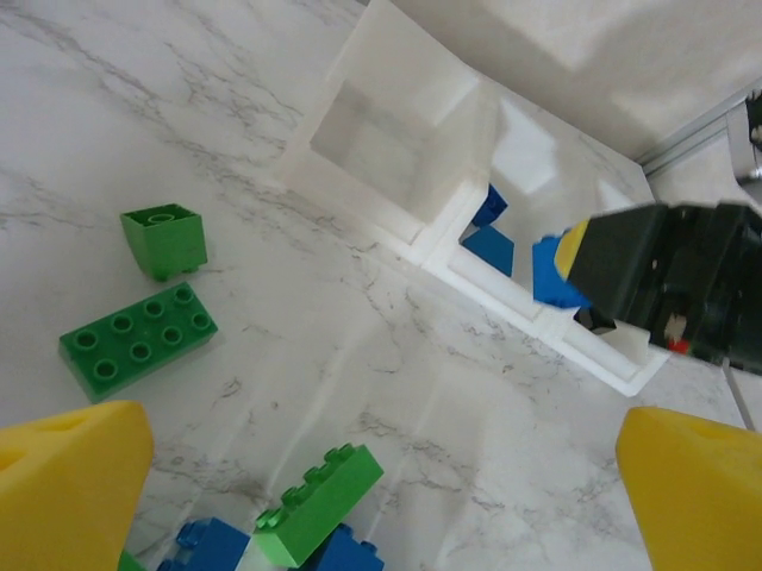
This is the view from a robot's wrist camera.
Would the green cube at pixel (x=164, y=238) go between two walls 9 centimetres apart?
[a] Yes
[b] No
[a] Yes
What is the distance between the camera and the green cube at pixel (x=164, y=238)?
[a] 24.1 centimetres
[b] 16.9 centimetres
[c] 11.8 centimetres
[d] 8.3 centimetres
[a] 24.1 centimetres
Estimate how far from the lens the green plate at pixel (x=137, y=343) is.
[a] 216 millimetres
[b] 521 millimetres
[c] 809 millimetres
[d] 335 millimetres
[a] 216 millimetres
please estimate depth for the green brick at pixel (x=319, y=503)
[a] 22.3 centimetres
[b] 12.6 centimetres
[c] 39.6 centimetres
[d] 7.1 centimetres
[a] 22.3 centimetres
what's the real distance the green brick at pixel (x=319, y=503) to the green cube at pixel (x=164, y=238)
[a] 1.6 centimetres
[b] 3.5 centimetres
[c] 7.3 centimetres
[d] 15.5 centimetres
[d] 15.5 centimetres
